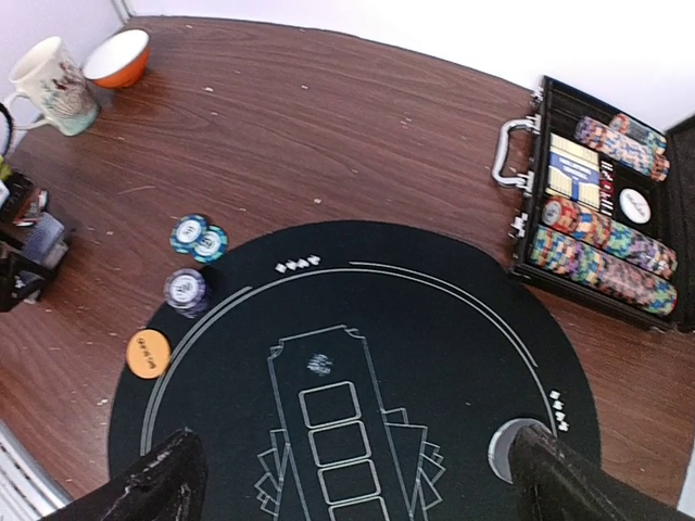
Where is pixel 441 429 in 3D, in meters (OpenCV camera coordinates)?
(0.076, 0.148, 0.289)

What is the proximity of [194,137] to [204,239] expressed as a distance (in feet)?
0.497

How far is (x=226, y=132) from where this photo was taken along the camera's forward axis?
0.418 m

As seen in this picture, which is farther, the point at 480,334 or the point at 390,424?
the point at 480,334

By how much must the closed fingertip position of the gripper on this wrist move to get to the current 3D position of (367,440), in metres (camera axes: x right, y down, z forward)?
(0.011, 0.101, 0.196)

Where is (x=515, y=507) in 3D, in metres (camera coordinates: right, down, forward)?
(0.146, 0.225, 0.257)

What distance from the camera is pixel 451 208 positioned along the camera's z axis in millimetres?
371

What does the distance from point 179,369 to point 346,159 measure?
0.915ft

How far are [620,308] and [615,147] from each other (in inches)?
8.05

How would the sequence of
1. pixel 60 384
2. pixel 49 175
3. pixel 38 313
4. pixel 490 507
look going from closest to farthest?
pixel 490 507 < pixel 60 384 < pixel 38 313 < pixel 49 175

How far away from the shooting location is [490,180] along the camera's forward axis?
384mm

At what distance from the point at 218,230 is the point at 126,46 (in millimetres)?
391

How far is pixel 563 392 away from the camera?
11.62 inches

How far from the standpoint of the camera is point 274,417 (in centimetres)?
29.6

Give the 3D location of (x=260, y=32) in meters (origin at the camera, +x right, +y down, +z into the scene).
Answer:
(-0.149, -0.361, 0.503)

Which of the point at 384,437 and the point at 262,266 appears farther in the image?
the point at 262,266

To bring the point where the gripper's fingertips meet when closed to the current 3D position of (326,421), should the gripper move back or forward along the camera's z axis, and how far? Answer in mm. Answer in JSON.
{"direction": "forward", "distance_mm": 202}

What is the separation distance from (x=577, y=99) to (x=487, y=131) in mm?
154

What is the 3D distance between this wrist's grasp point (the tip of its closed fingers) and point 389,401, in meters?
0.221

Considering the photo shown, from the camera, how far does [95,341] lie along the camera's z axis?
12.68 inches

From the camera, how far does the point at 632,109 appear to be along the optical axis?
0.386 metres

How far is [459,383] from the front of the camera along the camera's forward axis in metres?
0.303

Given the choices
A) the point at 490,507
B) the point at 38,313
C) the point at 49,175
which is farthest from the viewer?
the point at 49,175

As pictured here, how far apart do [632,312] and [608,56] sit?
0.318 meters

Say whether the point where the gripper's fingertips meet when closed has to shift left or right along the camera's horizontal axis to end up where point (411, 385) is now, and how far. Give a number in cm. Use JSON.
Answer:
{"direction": "right", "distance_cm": 4.8}

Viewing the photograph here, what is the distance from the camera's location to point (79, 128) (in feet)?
1.425
